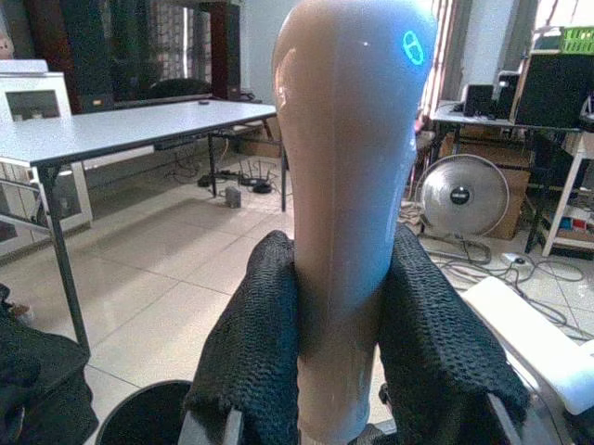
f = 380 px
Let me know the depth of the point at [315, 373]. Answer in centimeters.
8.9 centimeters
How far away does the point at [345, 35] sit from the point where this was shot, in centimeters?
5.8 centimeters
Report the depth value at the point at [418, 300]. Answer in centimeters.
6.9 centimeters
